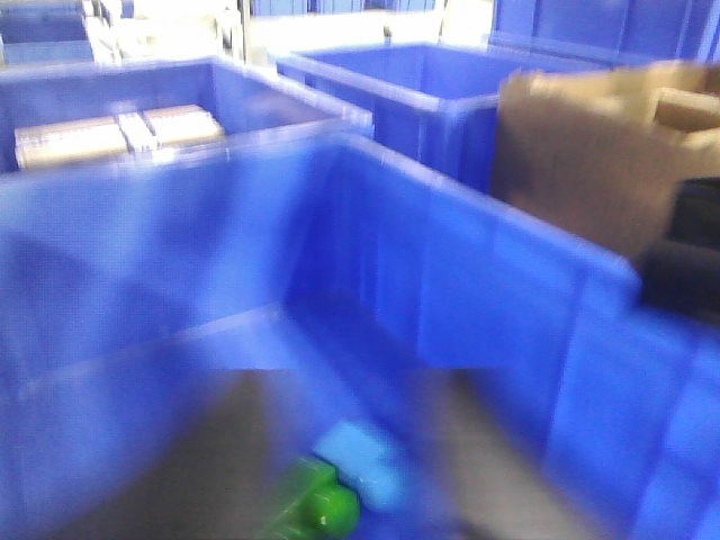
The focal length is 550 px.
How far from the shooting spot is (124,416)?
42.0 cm

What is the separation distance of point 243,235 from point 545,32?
0.805m

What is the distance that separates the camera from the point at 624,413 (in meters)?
0.311

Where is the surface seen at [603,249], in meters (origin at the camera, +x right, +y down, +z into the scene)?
(0.237, 0.003, 0.519)

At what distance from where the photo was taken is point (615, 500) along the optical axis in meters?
0.329

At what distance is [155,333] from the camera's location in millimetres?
484

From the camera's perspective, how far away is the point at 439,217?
1.341 ft

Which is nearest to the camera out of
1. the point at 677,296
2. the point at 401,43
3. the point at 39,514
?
the point at 677,296

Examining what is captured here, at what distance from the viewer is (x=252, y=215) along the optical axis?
1.582ft

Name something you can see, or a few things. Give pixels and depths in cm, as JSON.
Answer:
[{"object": "light blue block", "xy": [366, 466], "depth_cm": 34.6}, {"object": "green block", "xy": [321, 507], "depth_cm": 32.5}, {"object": "blue bin", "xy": [473, 293], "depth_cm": 39.3}]

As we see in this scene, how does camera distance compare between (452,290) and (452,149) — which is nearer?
(452,290)

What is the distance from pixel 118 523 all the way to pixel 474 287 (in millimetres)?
339

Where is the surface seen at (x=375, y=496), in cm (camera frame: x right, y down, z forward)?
(1.7, 15.2, 34.0)

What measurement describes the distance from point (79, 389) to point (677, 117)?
2.212 ft

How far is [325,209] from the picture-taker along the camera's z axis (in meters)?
0.519

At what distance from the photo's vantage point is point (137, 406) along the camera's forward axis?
1.409 ft

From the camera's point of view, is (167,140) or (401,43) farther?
(401,43)

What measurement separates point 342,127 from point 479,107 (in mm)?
174
